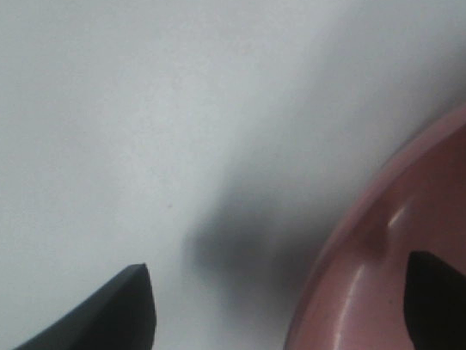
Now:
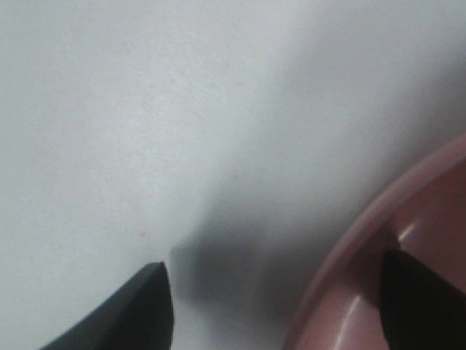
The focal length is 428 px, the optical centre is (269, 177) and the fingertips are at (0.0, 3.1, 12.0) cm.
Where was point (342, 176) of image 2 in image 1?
[352, 151]
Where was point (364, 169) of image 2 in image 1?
[373, 145]
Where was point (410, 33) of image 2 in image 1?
[417, 19]
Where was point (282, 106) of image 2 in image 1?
[298, 85]
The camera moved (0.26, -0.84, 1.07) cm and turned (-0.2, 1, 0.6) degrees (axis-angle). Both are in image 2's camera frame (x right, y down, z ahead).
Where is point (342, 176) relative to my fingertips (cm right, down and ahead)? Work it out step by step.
Match in image 1: (352, 151)
Lens distortion: small
Corrected for the turn = (352, 151) rotated by (0.2, -1, -0.6) degrees = (344, 149)
Disparity in y = 149 − 176 = -27 px
Pixels from centre = 149 − 177 = -28 px
Depth = (focal length × move down − pixels from centre × move ahead) / disparity = (428 × (-0.84) − (-28) × 1.07) / (-27) = (-359.52 − (-29.96)) / (-27) = -329.56 / (-27) = 12.2 cm
Right of the camera = (x − centre x) × depth / focal length = (342 − 269) × 12.2 / 428 = 2.1 cm
Down from the camera = (y − centre y) × depth / focal length = (176 − 177) × 12.2 / 428 = 0.0 cm
Offset = (right, down, depth) − fingertips = (2.1, 0.0, 12.2) − (0.0, 3.1, 12.0) = (2.1, -3.1, 0.2) cm
If I closed now, would that point be between the fingertips? no
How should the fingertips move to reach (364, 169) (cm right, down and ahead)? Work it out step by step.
Match in image 1: (373, 145)
Lens distortion: small
Corrected for the turn = (373, 145) rotated by (0.2, -1, -0.6) degrees = (365, 143)
Disparity in y = 143 − 169 = -26 px
Pixels from centre = 143 − 177 = -34 px
Depth = (focal length × move down − pixels from centre × move ahead) / disparity = (428 × (-0.84) − (-34) × 1.07) / (-26) = (-359.52 − (-36.38)) / (-26) = -323.14 / (-26) = 12.4 cm
Right of the camera = (x − centre x) × depth / focal length = (364 − 269) × 12.4 / 428 = 2.8 cm
Down from the camera = (y − centre y) × depth / focal length = (169 − 177) × 12.4 / 428 = -0.2 cm
Offset = (right, down, depth) − fingertips = (2.8, -0.2, 12.4) − (0.0, 3.1, 12.0) = (2.8, -3.3, 0.4) cm
If I closed now, would that point be between the fingertips? no
